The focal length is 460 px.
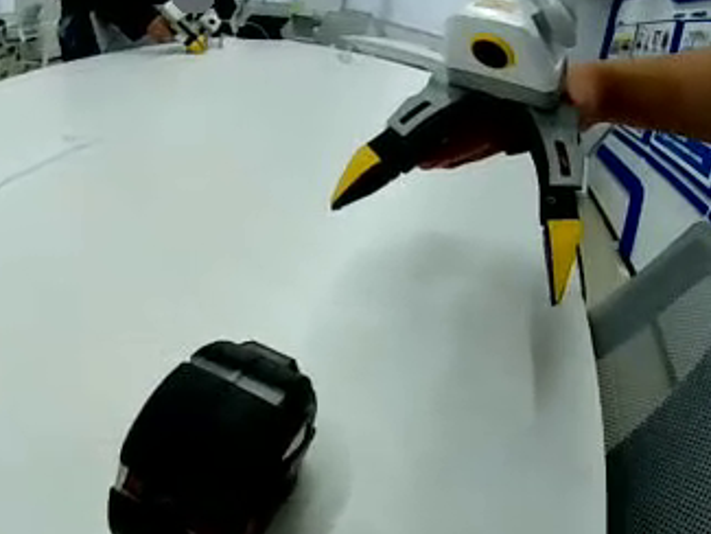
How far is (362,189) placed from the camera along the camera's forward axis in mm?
318

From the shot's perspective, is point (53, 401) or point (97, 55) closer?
point (53, 401)

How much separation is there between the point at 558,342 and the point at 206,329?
0.899ft

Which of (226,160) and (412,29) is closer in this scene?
(226,160)

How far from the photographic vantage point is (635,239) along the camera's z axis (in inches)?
107.75

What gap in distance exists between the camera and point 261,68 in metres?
1.065

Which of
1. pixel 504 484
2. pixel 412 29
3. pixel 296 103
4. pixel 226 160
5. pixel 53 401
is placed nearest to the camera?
pixel 53 401

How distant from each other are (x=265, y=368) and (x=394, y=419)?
12.6cm

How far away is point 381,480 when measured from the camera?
0.685 ft

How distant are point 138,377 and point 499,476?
0.673ft

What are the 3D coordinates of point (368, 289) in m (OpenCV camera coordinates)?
(0.010, 0.017, 0.342)

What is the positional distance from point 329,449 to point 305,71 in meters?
1.110

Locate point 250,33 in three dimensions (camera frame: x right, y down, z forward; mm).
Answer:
(-388, -1014, 1773)

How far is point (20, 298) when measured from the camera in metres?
0.249

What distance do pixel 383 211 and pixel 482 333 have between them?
181mm

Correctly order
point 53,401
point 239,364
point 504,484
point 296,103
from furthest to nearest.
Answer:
point 296,103
point 504,484
point 53,401
point 239,364

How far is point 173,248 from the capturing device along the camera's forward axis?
33.0 cm

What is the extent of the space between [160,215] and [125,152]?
0.565 ft

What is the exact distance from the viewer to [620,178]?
3.096 metres

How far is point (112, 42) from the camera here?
47.35 inches

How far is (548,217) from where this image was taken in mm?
260

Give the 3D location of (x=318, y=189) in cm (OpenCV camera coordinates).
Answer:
(-3.6, -8.1, 47.6)
